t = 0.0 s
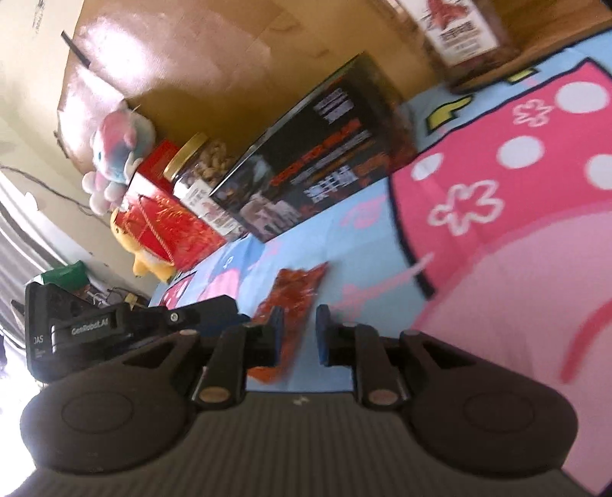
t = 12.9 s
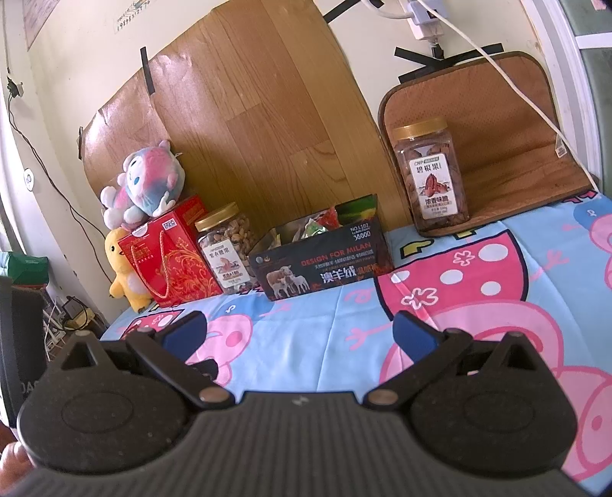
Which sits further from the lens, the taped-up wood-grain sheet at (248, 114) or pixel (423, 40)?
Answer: the taped-up wood-grain sheet at (248, 114)
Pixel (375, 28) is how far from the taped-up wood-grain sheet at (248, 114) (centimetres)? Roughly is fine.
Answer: around 29 cm
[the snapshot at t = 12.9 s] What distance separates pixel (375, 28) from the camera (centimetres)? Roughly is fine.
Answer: around 38 cm
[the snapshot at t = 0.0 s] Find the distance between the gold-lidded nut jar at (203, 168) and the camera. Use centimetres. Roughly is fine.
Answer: around 36 cm
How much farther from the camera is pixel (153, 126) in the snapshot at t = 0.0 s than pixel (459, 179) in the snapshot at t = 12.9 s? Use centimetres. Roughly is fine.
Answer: 10 cm
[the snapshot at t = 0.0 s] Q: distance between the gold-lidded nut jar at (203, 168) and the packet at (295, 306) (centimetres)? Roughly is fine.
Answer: around 26 cm
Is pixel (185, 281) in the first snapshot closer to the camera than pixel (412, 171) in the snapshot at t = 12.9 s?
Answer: nope
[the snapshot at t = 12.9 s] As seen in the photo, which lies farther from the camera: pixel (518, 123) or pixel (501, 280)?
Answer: pixel (518, 123)
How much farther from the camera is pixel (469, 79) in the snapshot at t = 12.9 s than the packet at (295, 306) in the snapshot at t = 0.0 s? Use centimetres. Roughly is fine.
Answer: 18 cm
